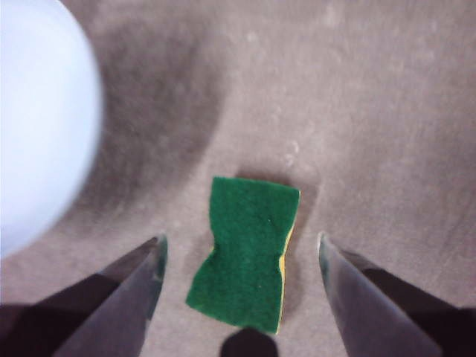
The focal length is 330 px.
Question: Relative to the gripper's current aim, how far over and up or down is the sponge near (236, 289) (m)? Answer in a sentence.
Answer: Lining up the fingers on the sponge means moving them 0.005m left and 0.085m down.

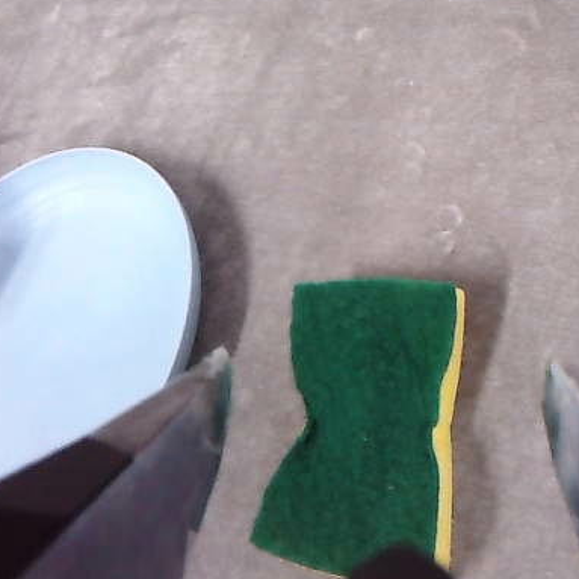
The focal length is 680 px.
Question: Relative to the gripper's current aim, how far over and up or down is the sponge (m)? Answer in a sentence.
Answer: Lining up the fingers on the sponge means moving them 0.009m left and 0.088m down.

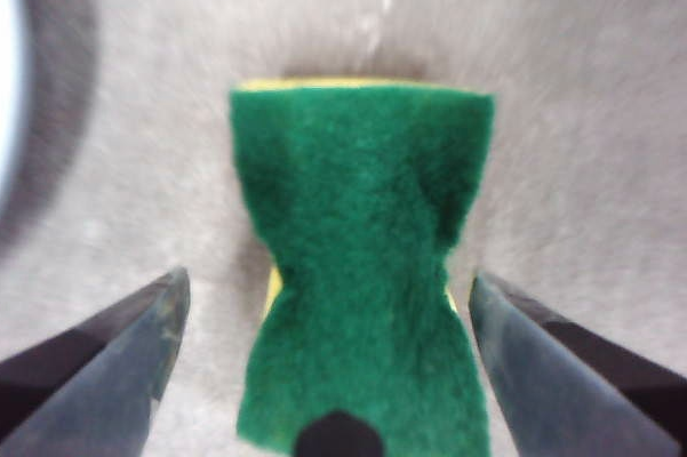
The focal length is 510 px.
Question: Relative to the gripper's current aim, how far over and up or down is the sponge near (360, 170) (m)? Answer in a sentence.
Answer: Lining up the fingers on the sponge means moving them 0.008m right and 0.027m up.

